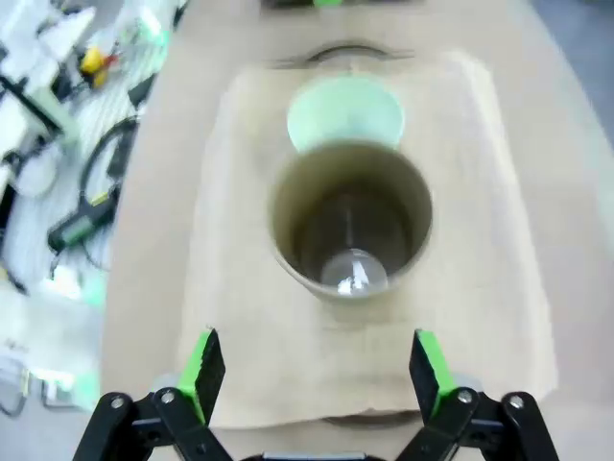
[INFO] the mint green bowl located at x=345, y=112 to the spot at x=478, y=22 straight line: 0.327 m.
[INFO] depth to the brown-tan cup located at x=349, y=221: 0.266 m.
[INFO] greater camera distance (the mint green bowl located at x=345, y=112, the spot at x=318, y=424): The mint green bowl located at x=345, y=112.
